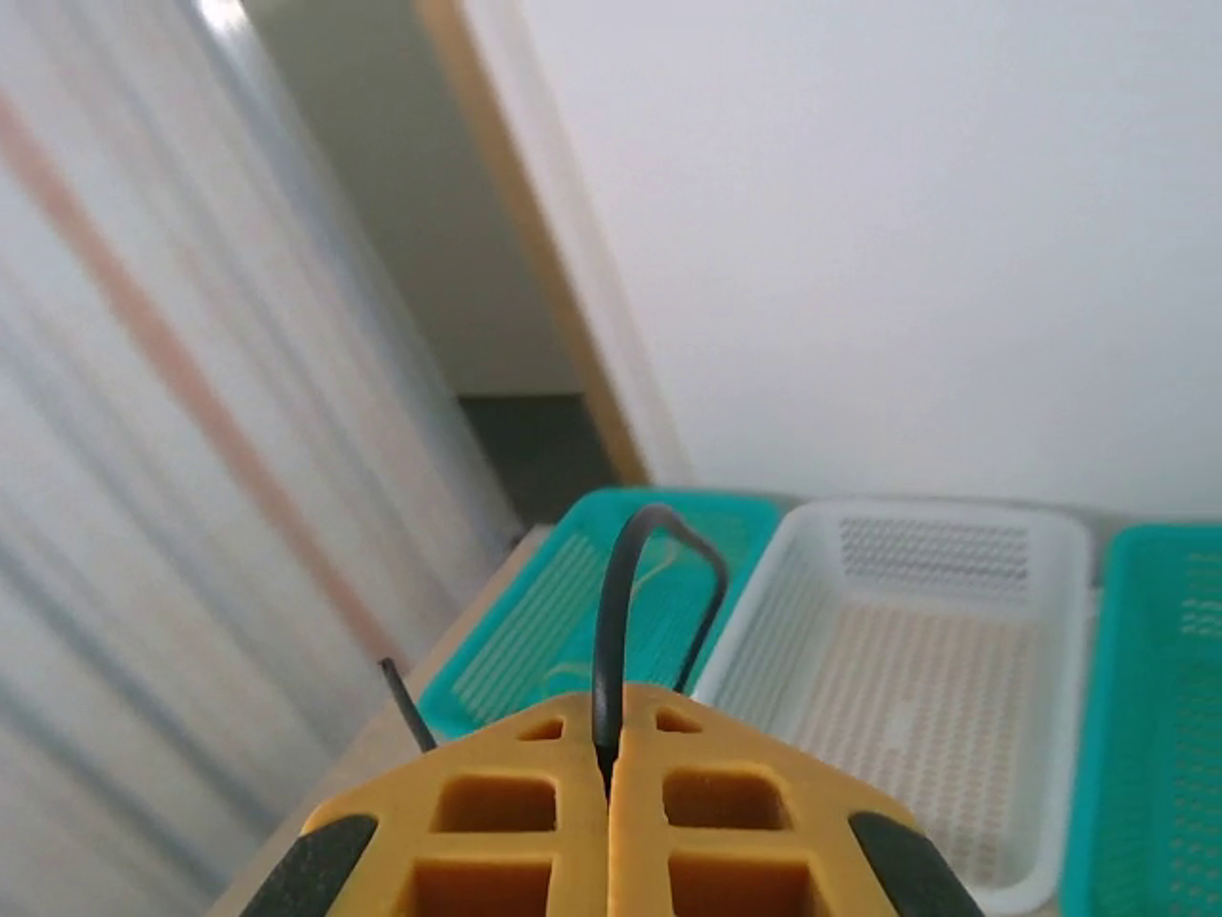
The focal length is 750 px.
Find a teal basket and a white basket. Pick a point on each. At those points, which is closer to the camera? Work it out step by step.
Teal basket: at (527, 650), depth ≈ 82.4 cm
White basket: at (905, 639), depth ≈ 70.7 cm
Depths: 70.7 < 82.4
Answer: white basket
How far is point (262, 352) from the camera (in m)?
0.843
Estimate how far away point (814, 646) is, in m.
0.727
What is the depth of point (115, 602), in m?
0.733
